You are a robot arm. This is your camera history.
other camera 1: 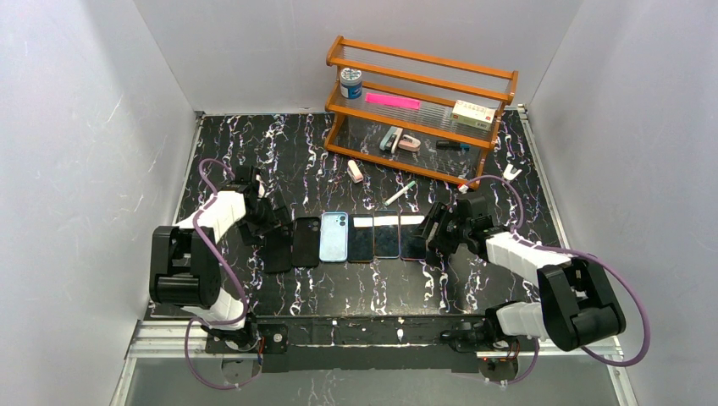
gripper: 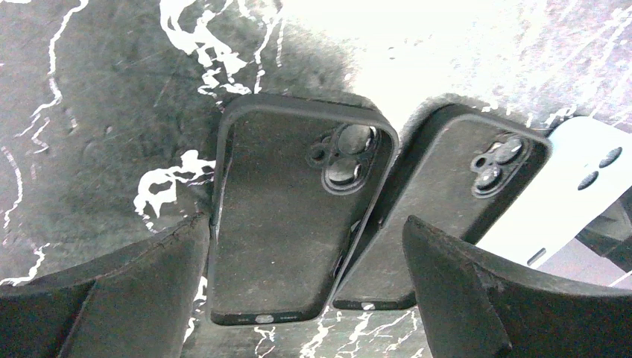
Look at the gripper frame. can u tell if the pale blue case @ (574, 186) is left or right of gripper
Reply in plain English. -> To reach the pale blue case @ (574, 186), the hand has to go right.
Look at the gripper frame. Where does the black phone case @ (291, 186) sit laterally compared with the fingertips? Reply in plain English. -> For the fingers to line up with the black phone case @ (291, 186), the hand should shift 0.7 cm to the left.
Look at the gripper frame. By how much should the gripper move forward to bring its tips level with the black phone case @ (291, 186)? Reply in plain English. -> Counting only the direction the gripper points, the black phone case @ (291, 186) is ahead of the jaw tips by 1.6 cm.
